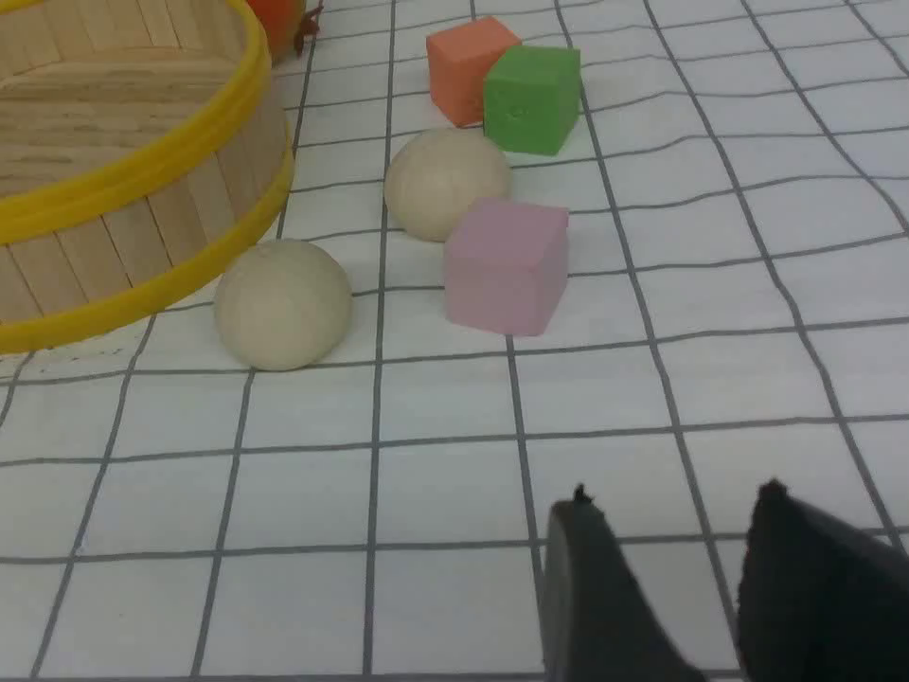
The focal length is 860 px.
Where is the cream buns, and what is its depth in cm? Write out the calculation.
Position in the image: (281, 303)
Endpoints: (214, 314), (352, 295)
Size in pixels = √((352 - 214)² + (314 - 295)²) = 139 px
Actual size ≈ 5.3 cm
Distance from the camera = focal length · actual size / size in pixels = 860 · 5.3 / 139 = 32.8 cm
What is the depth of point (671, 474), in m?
0.269
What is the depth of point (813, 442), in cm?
26.8
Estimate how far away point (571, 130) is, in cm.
41.3
